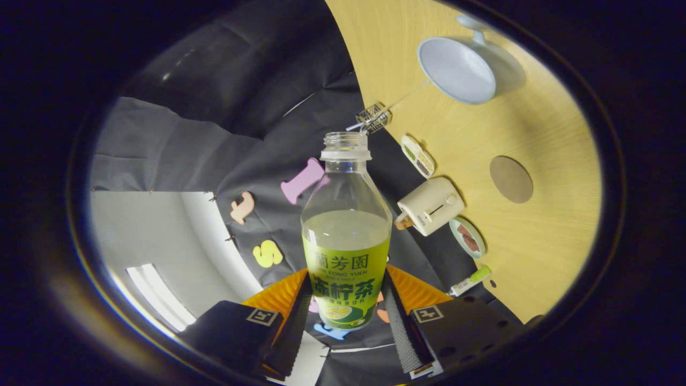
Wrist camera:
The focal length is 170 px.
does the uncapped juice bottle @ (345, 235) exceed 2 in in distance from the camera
Yes
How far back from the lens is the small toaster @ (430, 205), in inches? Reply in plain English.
The small toaster @ (430, 205) appears at a camera distance of 19.2 in.
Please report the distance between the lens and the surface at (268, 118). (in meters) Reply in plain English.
From the lens, the surface at (268, 118) is about 0.821 m away.
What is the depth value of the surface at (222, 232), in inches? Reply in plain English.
Looking through the camera, the surface at (222, 232) is about 46.5 in away.
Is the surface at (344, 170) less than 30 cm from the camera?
Yes
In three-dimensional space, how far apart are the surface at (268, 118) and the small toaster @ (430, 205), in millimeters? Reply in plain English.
The vector from the surface at (268, 118) to the small toaster @ (430, 205) has a length of 954 mm.
